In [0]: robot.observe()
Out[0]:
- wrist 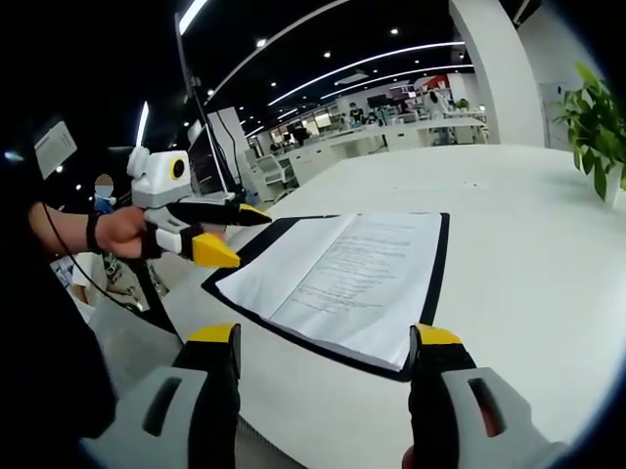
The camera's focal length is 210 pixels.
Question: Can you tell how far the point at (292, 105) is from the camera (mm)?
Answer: 5014 millimetres

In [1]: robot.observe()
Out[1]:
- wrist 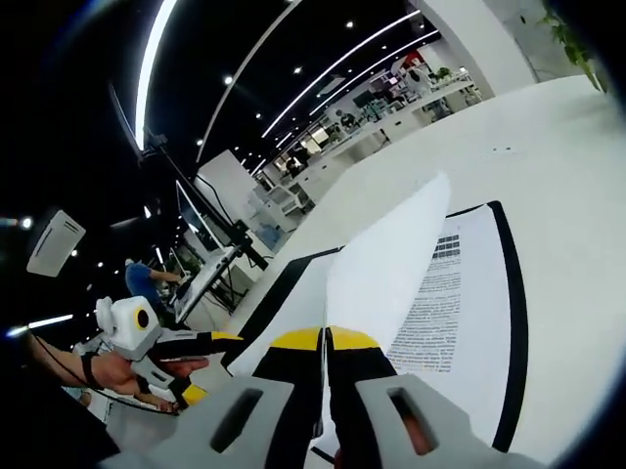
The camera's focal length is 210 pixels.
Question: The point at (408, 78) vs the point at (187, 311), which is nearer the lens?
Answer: The point at (187, 311)

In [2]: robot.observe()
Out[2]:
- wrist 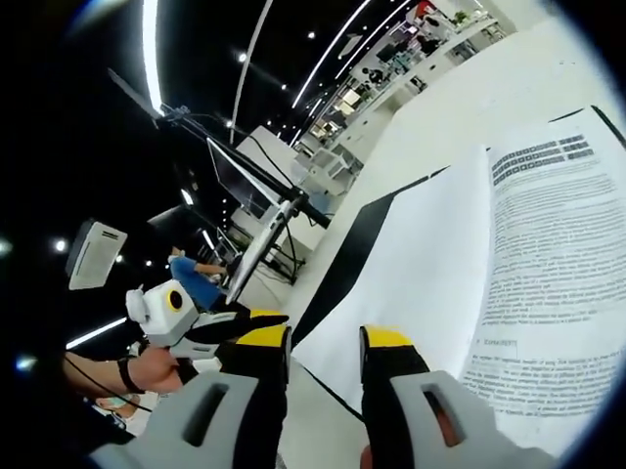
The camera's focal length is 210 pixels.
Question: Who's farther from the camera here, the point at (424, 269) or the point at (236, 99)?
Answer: The point at (236, 99)

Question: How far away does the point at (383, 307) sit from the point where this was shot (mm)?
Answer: 199 millimetres

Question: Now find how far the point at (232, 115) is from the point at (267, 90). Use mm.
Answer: 1102 millimetres

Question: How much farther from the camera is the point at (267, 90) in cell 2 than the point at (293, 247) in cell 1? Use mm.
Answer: 2928 millimetres

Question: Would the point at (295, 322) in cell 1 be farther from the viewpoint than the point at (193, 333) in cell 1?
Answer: Yes

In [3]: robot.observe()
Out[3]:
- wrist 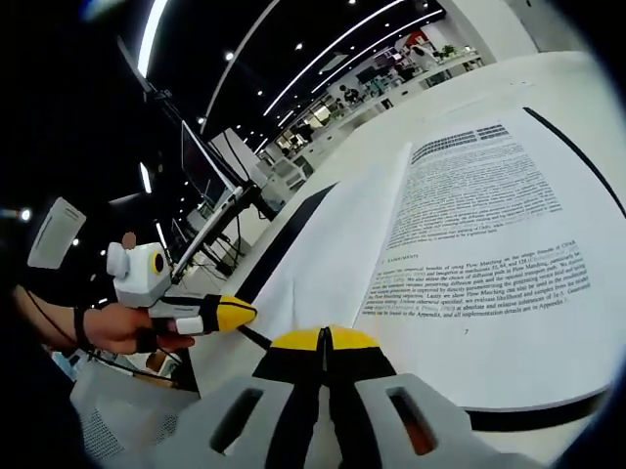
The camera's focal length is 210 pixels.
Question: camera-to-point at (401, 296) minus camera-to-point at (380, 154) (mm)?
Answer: -252 millimetres

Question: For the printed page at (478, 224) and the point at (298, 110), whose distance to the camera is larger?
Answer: The point at (298, 110)

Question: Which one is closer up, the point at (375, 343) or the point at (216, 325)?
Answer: The point at (375, 343)

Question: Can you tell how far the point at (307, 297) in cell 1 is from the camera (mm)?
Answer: 346 millimetres

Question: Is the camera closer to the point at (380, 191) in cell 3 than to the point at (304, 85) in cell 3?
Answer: Yes

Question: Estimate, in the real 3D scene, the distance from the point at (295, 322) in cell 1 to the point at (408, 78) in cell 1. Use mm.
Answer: 4627 millimetres

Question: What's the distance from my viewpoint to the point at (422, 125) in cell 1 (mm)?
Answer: 1832 millimetres

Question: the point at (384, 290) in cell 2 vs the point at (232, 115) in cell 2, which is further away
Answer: The point at (232, 115) in cell 2

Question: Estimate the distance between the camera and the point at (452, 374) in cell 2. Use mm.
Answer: 91 millimetres

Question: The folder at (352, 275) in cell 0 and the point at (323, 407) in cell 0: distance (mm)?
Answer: 184 millimetres

